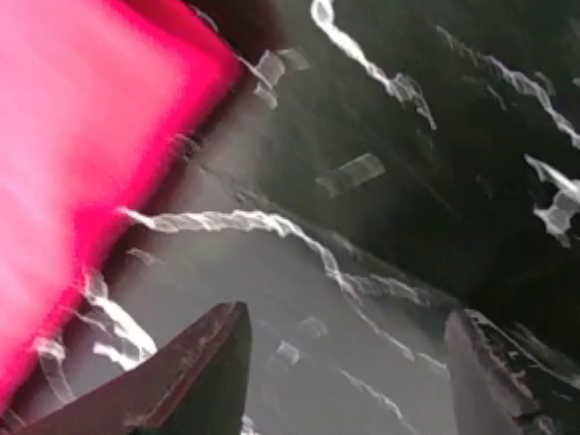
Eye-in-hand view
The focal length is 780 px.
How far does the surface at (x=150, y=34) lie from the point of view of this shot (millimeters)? Approx. 151 mm.
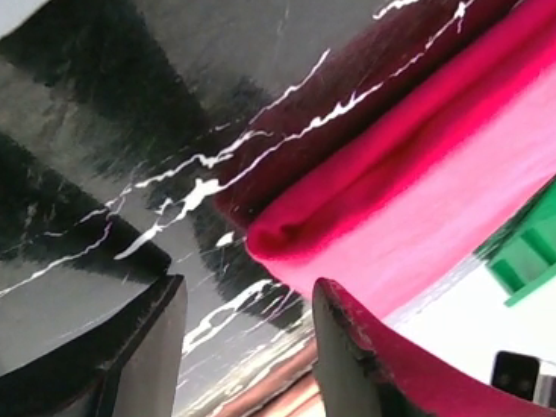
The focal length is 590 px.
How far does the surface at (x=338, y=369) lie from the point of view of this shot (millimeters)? Approx. 104 mm.
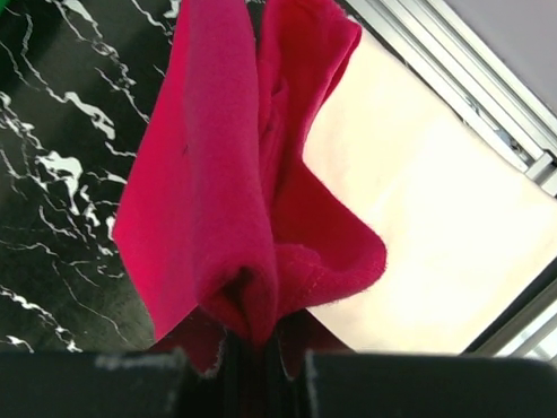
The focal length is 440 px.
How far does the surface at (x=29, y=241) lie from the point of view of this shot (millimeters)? Approx. 380 mm.
